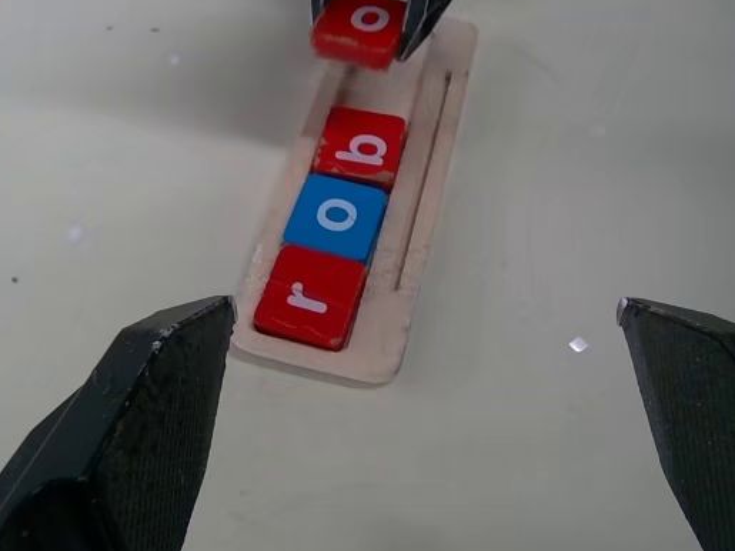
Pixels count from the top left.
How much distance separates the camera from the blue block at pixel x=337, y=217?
20.1 centimeters
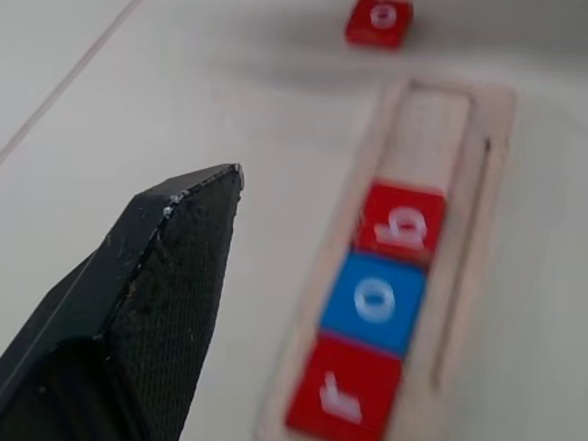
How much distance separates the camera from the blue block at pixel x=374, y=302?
18.8 centimeters
